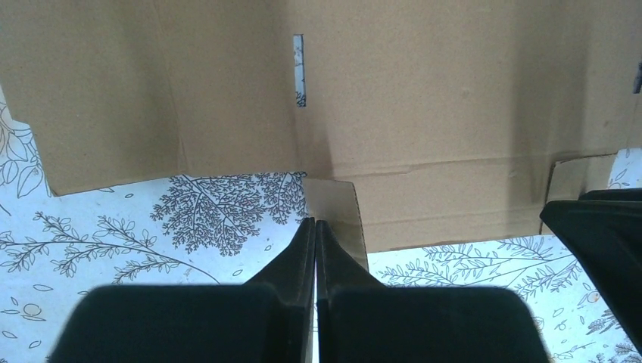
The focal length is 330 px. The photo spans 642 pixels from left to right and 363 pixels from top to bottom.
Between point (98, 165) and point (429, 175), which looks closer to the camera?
point (98, 165)

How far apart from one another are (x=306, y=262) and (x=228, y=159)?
7.8 centimetres

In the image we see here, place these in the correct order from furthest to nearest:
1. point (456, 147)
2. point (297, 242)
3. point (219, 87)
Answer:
point (456, 147)
point (219, 87)
point (297, 242)

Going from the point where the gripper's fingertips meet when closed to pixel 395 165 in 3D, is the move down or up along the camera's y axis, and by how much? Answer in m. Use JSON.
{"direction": "up", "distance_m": 0.029}

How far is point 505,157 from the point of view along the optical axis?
6.70 inches

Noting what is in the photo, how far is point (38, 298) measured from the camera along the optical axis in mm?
160

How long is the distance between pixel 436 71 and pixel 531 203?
9.5 centimetres

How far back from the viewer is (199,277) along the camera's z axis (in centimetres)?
16.9

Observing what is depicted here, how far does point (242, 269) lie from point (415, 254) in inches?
3.73

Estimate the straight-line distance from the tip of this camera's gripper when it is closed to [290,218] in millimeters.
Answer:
22

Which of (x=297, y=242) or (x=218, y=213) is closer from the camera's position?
(x=297, y=242)

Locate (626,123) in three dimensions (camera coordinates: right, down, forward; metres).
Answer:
(0.164, -0.033, 0.174)

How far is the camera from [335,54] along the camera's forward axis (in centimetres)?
14.4

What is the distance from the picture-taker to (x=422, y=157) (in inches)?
6.46

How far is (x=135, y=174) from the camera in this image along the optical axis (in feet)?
0.487

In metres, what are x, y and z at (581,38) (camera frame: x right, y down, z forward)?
(0.126, -0.072, 0.157)

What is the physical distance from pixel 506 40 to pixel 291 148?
11.4 centimetres

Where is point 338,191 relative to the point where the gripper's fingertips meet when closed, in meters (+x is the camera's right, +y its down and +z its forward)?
(0.010, -0.016, 0.008)

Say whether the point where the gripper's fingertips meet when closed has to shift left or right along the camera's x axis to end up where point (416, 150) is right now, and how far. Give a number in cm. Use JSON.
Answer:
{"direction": "right", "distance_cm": 4.9}

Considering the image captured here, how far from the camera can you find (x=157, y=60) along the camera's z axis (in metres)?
0.135

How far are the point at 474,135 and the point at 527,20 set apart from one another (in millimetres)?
57

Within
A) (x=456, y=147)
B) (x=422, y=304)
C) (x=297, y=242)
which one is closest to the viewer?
(x=422, y=304)

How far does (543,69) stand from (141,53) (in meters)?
0.186

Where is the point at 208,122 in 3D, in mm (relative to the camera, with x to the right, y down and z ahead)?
(-51, -28, 146)

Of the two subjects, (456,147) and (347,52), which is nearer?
(347,52)

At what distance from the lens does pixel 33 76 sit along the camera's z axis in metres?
0.131

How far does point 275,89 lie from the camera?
0.145 meters
